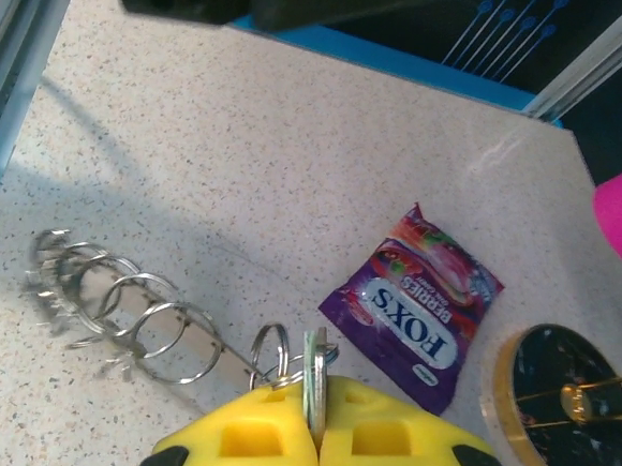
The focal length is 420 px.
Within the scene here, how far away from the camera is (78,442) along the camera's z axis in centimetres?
25.7

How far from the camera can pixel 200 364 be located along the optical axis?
1.001ft

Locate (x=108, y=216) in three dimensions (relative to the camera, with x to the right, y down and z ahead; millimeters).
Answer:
(-161, -13, 334)

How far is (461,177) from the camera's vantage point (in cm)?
51.5

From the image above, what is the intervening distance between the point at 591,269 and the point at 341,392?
55.8cm

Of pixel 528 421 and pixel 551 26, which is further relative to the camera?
pixel 551 26

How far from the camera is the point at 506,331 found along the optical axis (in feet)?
1.384

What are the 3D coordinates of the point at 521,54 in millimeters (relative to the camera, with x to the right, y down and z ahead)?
(315, -268, 628)

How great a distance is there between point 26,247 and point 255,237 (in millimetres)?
173

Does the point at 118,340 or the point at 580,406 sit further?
the point at 580,406

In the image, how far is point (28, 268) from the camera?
295mm

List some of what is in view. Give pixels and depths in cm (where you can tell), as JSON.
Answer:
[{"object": "purple snack packet", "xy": [413, 305], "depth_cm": 36.4}, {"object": "keyring", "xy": [313, 374]}]

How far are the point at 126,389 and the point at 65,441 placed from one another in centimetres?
4.4

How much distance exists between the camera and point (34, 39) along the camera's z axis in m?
0.399

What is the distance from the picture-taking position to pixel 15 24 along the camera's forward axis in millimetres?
397

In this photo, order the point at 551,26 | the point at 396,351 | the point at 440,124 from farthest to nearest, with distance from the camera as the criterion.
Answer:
the point at 551,26, the point at 440,124, the point at 396,351

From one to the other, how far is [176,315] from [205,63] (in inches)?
11.08

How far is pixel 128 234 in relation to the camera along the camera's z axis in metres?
0.333
